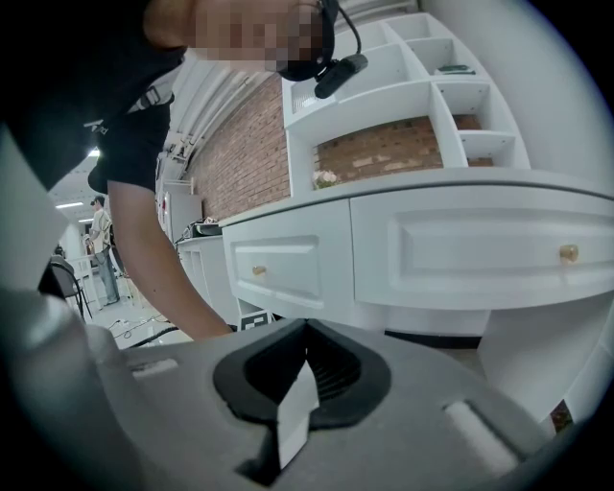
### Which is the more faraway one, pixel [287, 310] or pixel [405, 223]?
pixel [287, 310]

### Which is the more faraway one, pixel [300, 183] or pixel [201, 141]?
pixel [201, 141]

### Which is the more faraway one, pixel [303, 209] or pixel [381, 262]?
pixel [303, 209]

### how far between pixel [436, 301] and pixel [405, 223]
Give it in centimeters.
10.4

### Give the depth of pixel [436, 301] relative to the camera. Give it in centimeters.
13.4

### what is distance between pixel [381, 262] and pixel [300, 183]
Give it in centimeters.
69.0

